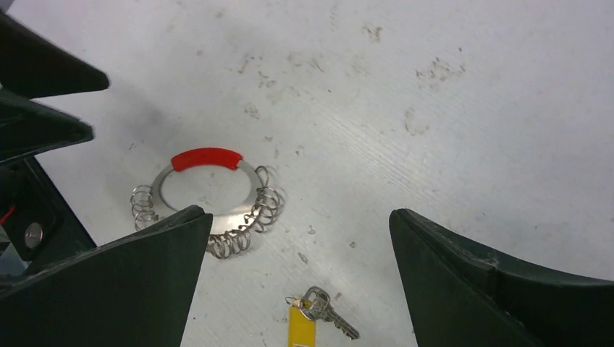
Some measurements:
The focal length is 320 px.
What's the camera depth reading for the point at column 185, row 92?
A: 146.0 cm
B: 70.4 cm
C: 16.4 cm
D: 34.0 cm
D
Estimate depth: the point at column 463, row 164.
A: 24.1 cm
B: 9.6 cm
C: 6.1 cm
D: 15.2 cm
A
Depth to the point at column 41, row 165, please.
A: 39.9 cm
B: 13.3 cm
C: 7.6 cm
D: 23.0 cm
A
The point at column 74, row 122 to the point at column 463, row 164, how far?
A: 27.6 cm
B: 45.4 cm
A
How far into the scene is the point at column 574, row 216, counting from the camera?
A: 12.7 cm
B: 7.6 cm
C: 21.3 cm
C
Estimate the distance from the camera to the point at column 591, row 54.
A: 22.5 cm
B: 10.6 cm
A
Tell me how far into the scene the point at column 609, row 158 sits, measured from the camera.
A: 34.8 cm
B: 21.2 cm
B
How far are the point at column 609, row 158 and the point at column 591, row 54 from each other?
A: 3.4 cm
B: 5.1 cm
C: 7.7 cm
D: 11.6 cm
C
